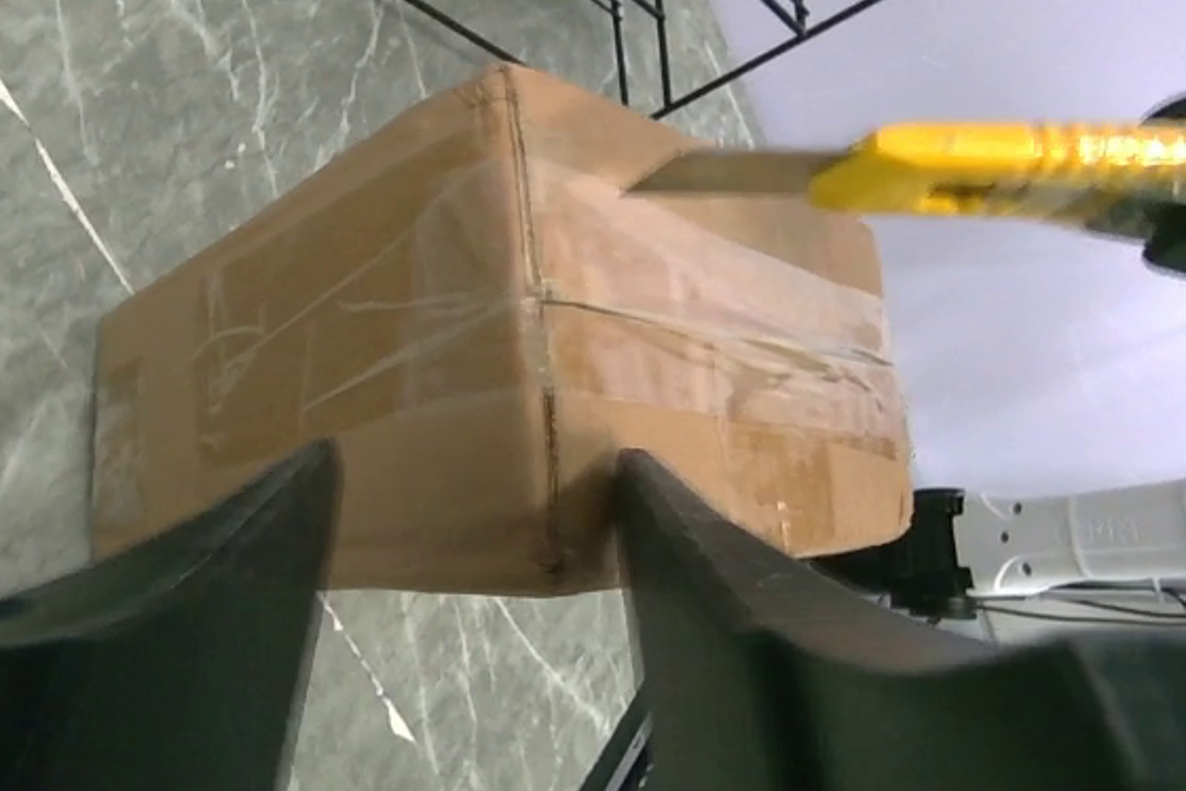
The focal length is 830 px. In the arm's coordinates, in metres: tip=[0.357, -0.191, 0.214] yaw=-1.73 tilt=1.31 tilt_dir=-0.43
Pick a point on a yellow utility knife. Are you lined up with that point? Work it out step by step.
Yellow utility knife: pixel (1104, 178)
Where the gripper would land if lowered vertically: (473, 463)
Offset right in the picture ≈ 0.038 m
Offset up in the picture ≈ 0.034 m
Picture right, in the arm's axes = (cos(yaw), sin(yaw)) = (cos(-1.73), sin(-1.73)) = (-0.159, -0.987)
Picture up, in the arm's axes = (-sin(yaw), cos(yaw)) = (0.987, -0.159)
Move = offset right × picture right + offset up × picture up = 0.038 × (-0.159, -0.987) + 0.034 × (0.987, -0.159) = (0.028, -0.043) m
Target = tip + move = (0.357, -0.191) + (0.028, -0.043) = (0.385, -0.234) m
Distance to move = √(0.028² + (-0.043)²) = 0.051 m
Lined up (within 0.02 m)? 0.051 ≥ 0.02, so no
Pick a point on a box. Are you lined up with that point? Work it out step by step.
Box: pixel (459, 305)
Where the gripper would land if lowered vertically: (473, 463)
Offset right in the picture ≈ -0.008 m
Offset up in the picture ≈ 0.027 m
Picture right, in the arm's axes = (cos(yaw), sin(yaw)) = (cos(-1.73), sin(-1.73)) = (-0.159, -0.987)
Picture up, in the arm's axes = (-sin(yaw), cos(yaw)) = (0.987, -0.159)
Move = offset right × picture right + offset up × picture up = -0.008 × (-0.159, -0.987) + 0.027 × (0.987, -0.159) = (0.028, 0.004) m
Target = tip + move = (0.357, -0.191) + (0.028, 0.004) = (0.385, -0.187) m
Distance to move = √(0.028² + 0.004²) = 0.028 m
Lined up (within 0.02 m)? 0.028 ≥ 0.02, so no
